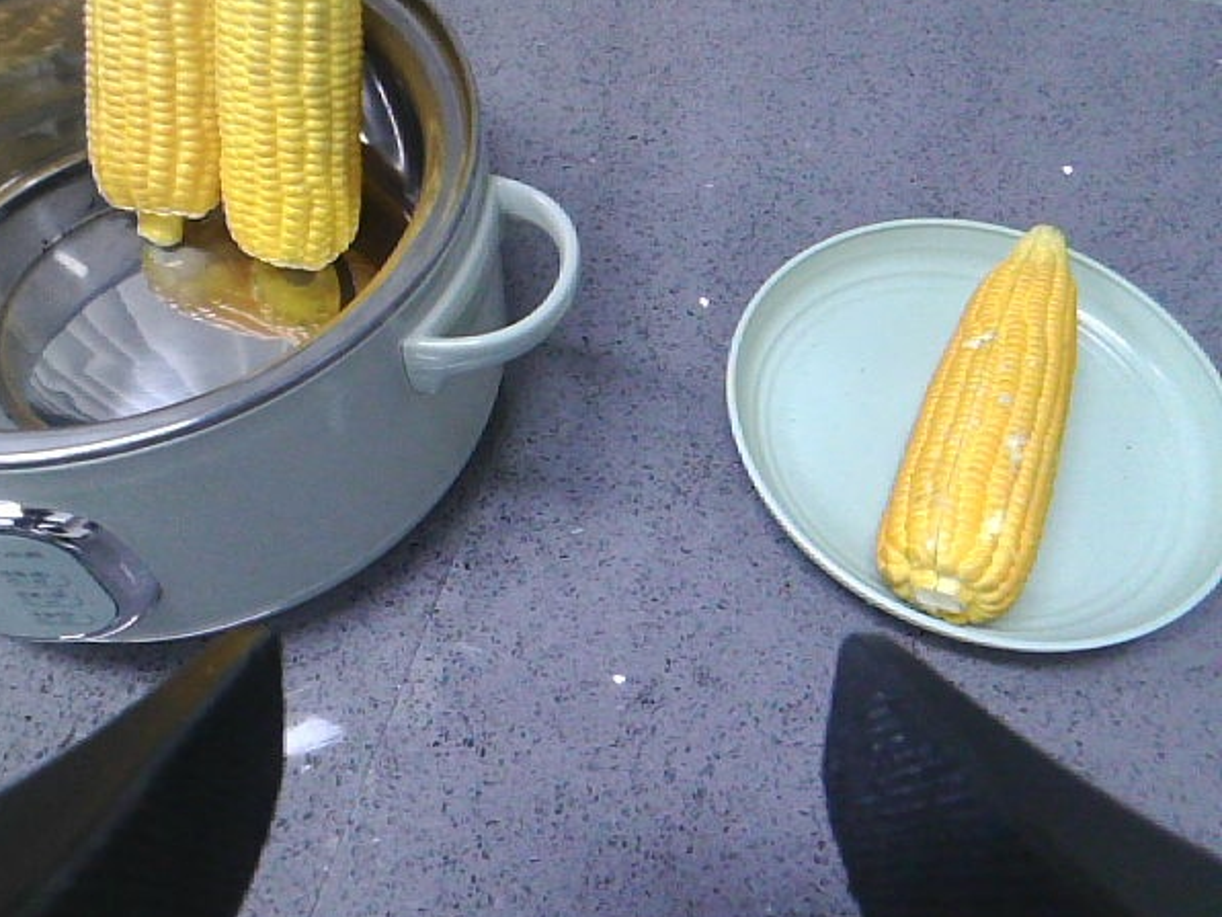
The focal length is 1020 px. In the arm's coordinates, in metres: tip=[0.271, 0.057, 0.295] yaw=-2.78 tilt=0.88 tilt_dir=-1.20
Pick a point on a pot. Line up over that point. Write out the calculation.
Pot: pixel (140, 468)
Spot straight below the gripper: (558, 909)
Error right in the picture ≈ -0.109 m
Error up in the picture ≈ 0.091 m
Picture right, in the arm's axes = (cos(yaw), sin(yaw)) = (cos(-2.78), sin(-2.78)) = (-0.935, -0.354)
Picture up, in the arm's axes = (-sin(yaw), cos(yaw)) = (0.354, -0.935)
Move = error right × picture right + error up × picture up = -0.109 × (-0.935, -0.354) + 0.091 × (0.354, -0.935) = (0.134, -0.046) m
New position = tip + move = (0.271, 0.057) + (0.134, -0.046) = (0.405, 0.011) m
Distance to move = √(0.134² + (-0.046)²) = 0.142 m
Already lined up (within 0.02 m)? 0.142 ≥ 0.02, so no
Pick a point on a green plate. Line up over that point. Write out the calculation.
Green plate: pixel (841, 339)
Spot straight below the gripper: (558, 909)
Error right in the picture ≈ 0.118 m
Error up in the picture ≈ 0.223 m
Picture right, in the arm's axes = (cos(yaw), sin(yaw)) = (cos(-2.78), sin(-2.78)) = (-0.935, -0.354)
Picture up, in the arm's axes = (-sin(yaw), cos(yaw)) = (0.354, -0.935)
Move = error right × picture right + error up × picture up = 0.118 × (-0.935, -0.354) + 0.223 × (0.354, -0.935) = (-0.031, -0.250) m
New position = tip + move = (0.271, 0.057) + (-0.031, -0.250) = (0.240, -0.193) m
Distance to move = √((-0.031)² + (-0.250)²) = 0.252 m
Already lined up (within 0.02 m)? 0.252 ≥ 0.02, so no
